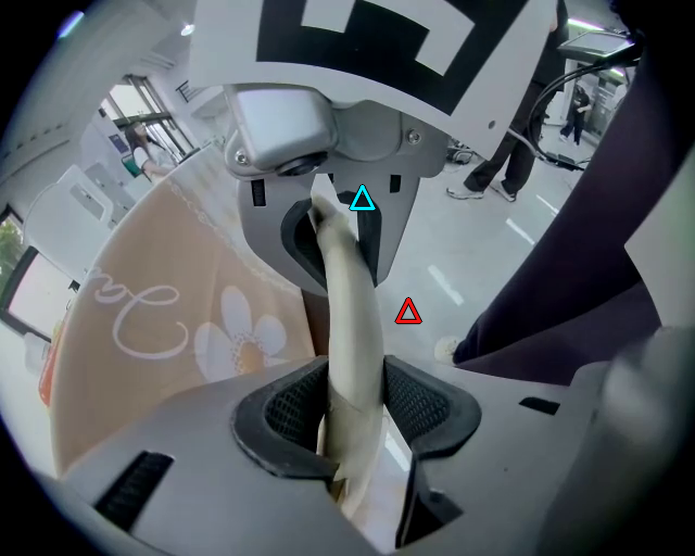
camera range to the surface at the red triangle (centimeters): 74.7
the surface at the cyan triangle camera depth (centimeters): 8.2
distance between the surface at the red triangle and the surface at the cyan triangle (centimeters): 74.4
